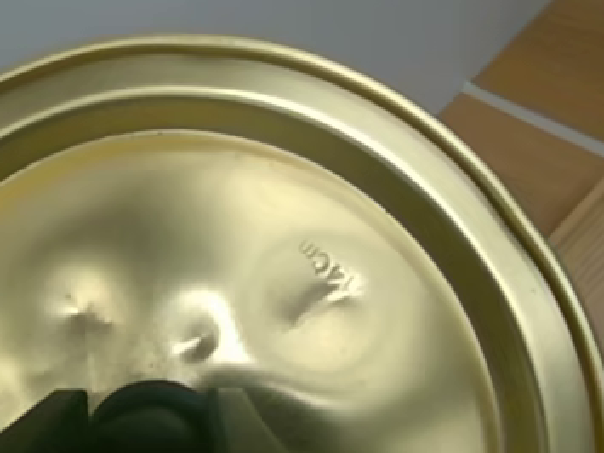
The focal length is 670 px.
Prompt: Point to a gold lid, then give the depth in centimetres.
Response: x=182, y=356, 14.7cm

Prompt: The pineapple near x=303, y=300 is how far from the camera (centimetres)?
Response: not in frame

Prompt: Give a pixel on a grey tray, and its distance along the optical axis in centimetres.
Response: not in frame

